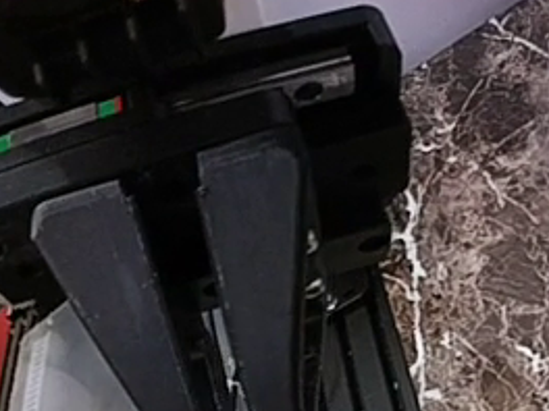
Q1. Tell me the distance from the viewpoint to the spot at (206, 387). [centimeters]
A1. I'd estimate 12.9 centimeters.

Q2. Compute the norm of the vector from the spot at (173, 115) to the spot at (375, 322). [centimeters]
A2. Close to 41.5 centimeters.

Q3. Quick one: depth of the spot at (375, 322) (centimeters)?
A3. I'd say 52.6 centimeters.

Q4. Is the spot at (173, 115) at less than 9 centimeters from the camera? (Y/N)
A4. N

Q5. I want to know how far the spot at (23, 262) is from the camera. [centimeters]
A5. Roughly 14.9 centimeters.

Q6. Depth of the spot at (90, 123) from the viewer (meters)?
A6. I'd estimate 0.137 meters.

